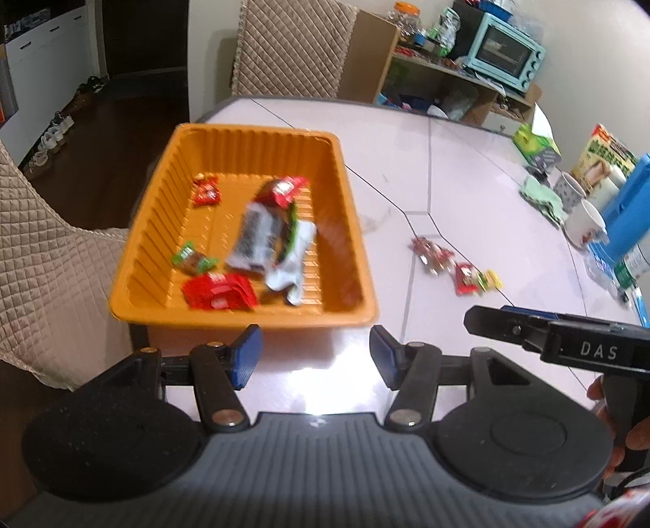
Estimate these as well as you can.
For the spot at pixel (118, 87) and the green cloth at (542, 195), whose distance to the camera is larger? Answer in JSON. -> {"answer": "spot at pixel (118, 87)"}
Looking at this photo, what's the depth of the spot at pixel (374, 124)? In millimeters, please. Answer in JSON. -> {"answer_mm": 571}
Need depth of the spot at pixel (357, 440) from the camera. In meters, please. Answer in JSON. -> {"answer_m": 0.054}
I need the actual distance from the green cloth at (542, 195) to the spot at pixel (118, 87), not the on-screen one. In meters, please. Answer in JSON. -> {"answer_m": 3.004}
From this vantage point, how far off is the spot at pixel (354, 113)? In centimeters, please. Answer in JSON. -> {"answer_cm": 58.5}
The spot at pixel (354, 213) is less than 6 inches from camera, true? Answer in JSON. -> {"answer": false}
